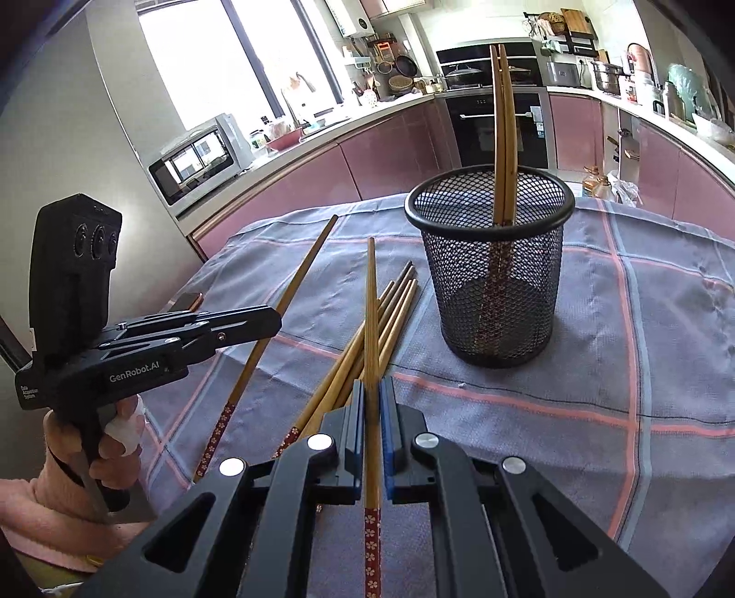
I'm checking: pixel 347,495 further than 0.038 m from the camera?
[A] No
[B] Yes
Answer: [B] Yes
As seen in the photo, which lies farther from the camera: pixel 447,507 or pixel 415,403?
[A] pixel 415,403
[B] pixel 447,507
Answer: [A] pixel 415,403
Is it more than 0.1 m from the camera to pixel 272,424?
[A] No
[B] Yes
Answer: [B] Yes
